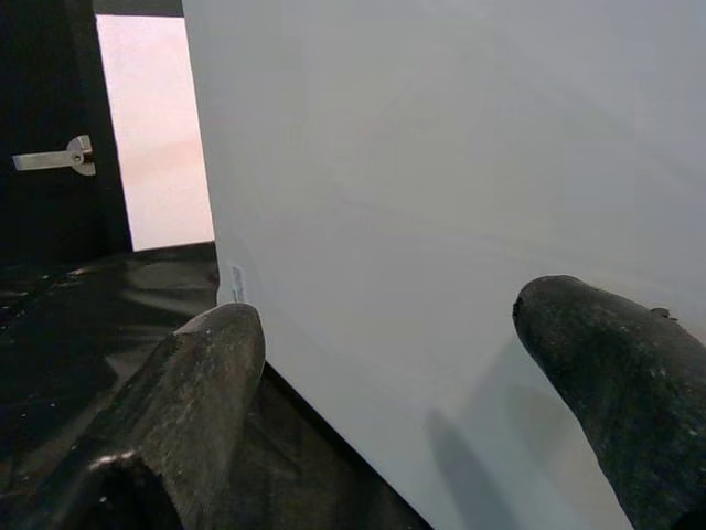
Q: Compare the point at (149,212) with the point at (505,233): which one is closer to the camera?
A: The point at (505,233) is closest.
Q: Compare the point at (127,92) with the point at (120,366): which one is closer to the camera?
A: The point at (120,366) is closest.
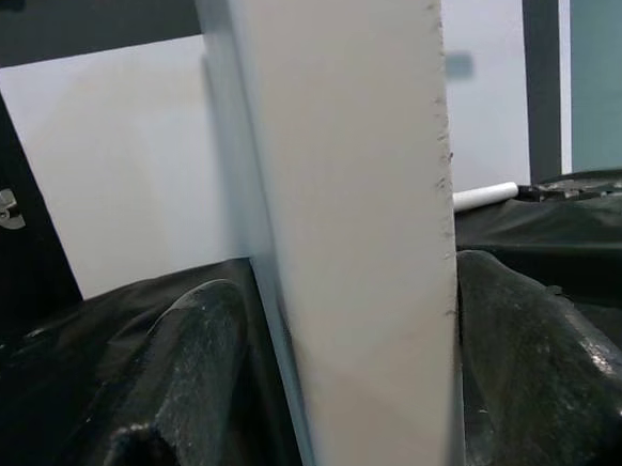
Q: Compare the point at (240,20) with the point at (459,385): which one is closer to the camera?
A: The point at (240,20) is closest.
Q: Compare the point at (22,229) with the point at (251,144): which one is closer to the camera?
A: The point at (251,144) is closest.
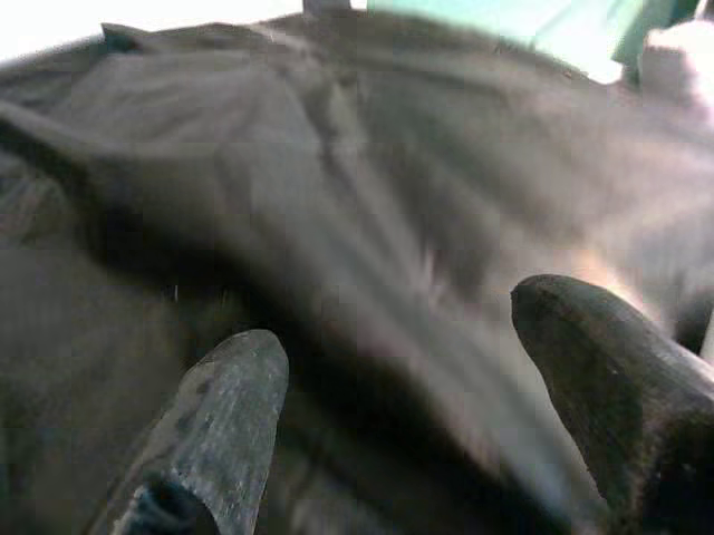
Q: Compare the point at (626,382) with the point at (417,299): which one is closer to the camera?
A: The point at (626,382) is closest.
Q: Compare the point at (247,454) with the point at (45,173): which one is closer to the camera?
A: The point at (247,454) is closest.
